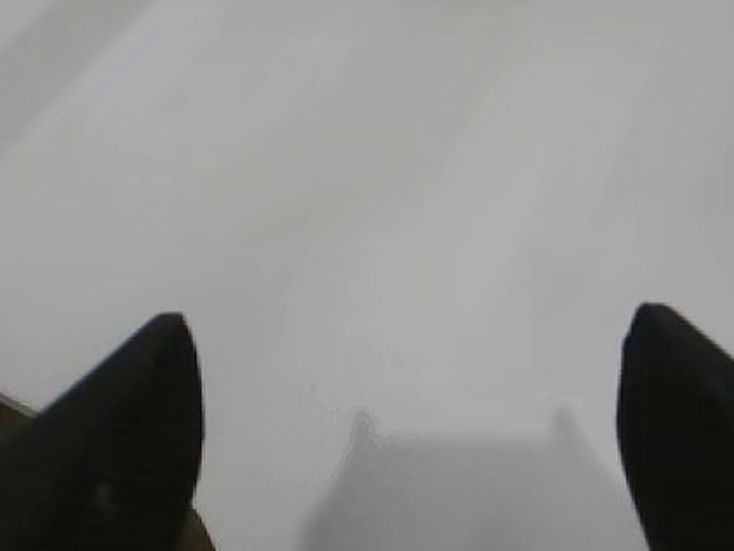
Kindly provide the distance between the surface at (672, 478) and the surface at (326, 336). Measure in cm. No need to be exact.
21
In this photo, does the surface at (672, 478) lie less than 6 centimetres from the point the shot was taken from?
Nope
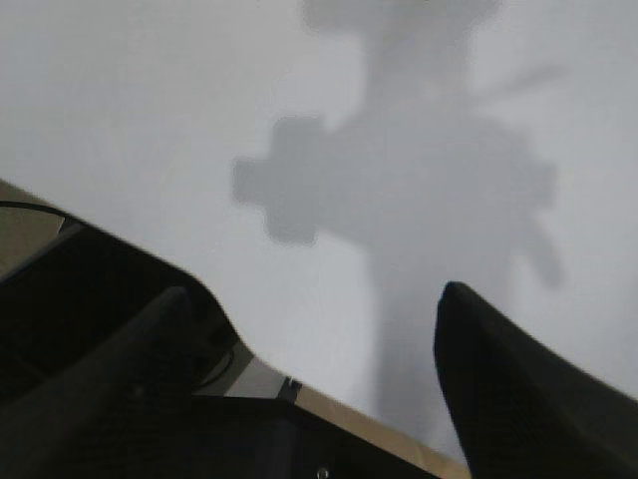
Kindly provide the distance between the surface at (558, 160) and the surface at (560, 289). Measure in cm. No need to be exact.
5
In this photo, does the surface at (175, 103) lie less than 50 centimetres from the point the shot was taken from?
Yep
